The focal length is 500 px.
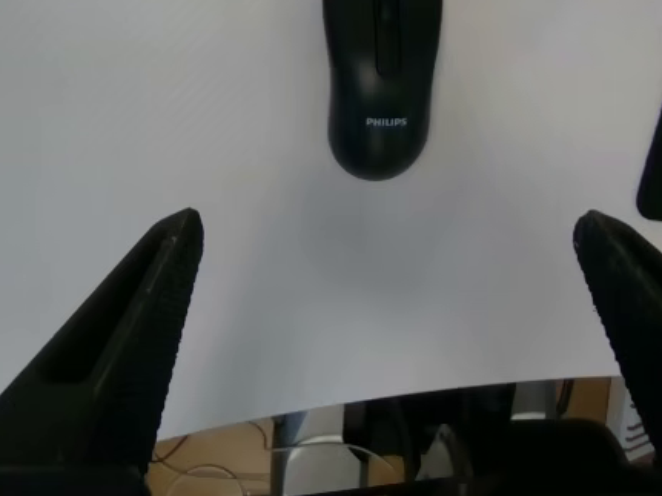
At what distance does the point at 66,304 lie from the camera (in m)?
0.35

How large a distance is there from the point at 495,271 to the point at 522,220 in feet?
0.15

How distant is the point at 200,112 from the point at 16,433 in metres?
0.30

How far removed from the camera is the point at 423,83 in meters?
0.32

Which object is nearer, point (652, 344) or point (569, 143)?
point (652, 344)

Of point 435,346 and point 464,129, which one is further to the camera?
point 435,346

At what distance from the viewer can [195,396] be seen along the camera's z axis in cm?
37.2

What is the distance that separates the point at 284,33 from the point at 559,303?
11.73 inches

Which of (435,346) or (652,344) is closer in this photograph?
(652,344)

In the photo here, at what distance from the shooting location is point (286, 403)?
383 mm

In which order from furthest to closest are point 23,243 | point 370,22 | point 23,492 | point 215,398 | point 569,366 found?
point 569,366 > point 215,398 > point 23,243 > point 370,22 > point 23,492

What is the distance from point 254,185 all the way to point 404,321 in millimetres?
154

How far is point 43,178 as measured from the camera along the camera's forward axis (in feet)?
1.10

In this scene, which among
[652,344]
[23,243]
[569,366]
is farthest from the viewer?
[569,366]

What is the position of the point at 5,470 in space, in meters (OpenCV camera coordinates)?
(-0.041, 0.028, 0.063)

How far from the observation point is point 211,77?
0.34m

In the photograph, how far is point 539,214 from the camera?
0.38 m

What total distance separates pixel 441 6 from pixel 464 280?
0.20 meters

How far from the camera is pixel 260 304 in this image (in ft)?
1.21

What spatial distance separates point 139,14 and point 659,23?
0.38 metres

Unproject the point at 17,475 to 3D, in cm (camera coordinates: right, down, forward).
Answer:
(-3.9, 2.8, 6.3)

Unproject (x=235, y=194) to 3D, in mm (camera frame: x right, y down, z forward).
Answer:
(-67, -38, 352)

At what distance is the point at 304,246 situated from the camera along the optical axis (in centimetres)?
36.5
